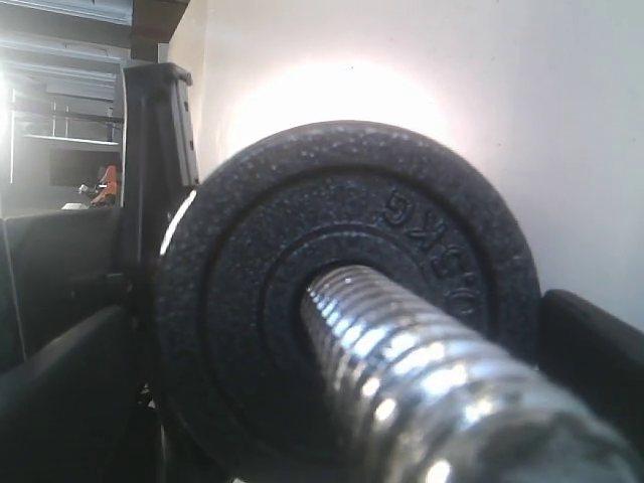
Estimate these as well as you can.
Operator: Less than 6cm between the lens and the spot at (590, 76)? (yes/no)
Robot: no
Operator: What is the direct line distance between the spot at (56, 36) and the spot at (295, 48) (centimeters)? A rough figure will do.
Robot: 373cm
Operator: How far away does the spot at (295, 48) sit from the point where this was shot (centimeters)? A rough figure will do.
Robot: 45cm
